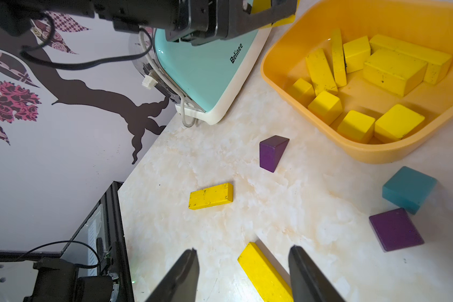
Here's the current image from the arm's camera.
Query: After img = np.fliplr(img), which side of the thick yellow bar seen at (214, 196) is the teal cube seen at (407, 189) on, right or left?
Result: left
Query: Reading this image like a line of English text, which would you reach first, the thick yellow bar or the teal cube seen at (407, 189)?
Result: the thick yellow bar
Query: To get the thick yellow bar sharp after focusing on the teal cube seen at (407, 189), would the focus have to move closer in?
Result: no
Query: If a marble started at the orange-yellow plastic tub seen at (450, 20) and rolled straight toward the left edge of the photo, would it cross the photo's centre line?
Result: yes
